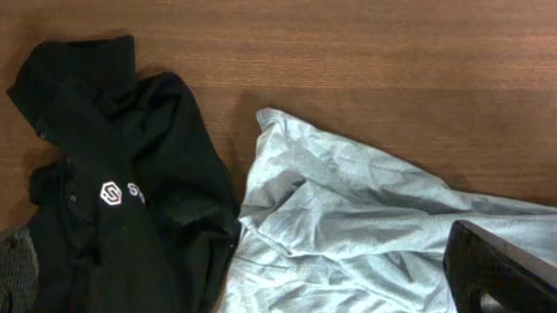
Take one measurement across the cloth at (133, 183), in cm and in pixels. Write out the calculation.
Physical size: about 20.2 cm
Endpoints: (31, 193), (227, 175)
Apparent size = sqrt((227 - 31)^2 + (193 - 175)^2) = 197 px
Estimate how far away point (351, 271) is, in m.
0.383
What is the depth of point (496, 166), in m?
0.424
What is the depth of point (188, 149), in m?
0.429
